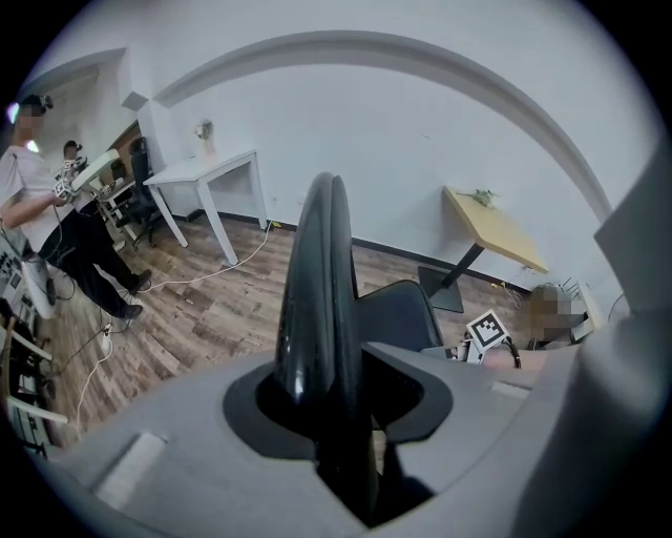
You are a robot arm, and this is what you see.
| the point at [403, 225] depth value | 1215 millimetres. |
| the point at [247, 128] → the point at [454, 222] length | 1755 millimetres. |
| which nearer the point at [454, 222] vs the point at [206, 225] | The point at [454, 222]. |
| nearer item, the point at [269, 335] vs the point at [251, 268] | The point at [269, 335]. |
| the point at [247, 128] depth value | 881 millimetres. |
